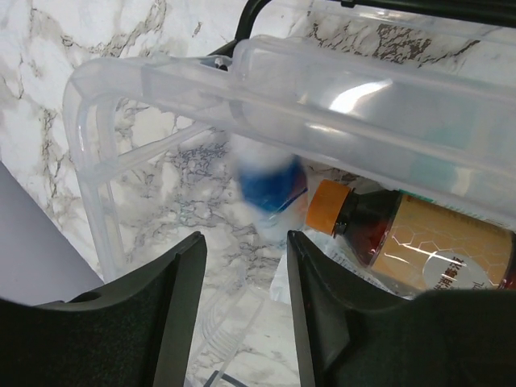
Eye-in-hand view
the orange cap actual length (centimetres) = 2.7
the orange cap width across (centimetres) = 1.5
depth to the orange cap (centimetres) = 16.4
